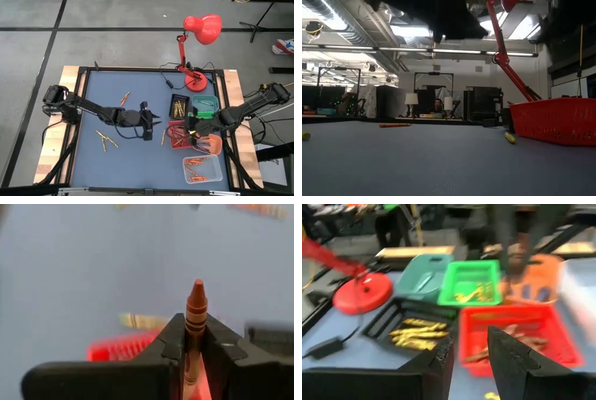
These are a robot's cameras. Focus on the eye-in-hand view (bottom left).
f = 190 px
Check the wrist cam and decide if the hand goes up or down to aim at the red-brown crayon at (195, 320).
Up.
